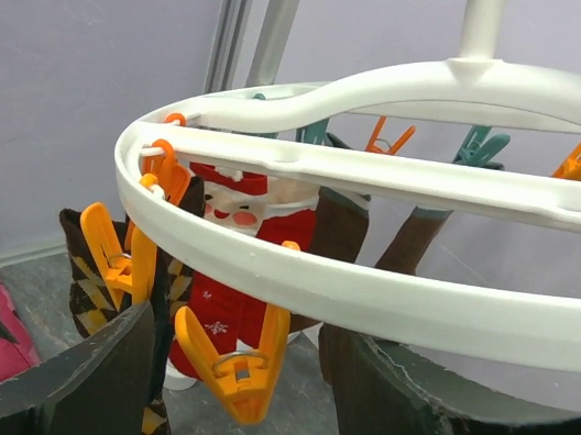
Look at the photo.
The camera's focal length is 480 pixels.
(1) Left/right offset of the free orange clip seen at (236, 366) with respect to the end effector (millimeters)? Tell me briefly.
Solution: Best guess: 1 millimeter left.
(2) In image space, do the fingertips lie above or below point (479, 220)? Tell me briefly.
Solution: The fingertips appear below point (479, 220) in the shot.
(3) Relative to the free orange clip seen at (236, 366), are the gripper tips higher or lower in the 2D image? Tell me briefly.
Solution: The gripper tips are higher in the 2D image.
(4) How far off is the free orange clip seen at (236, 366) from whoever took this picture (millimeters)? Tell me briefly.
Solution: It's about 157 millimeters away.
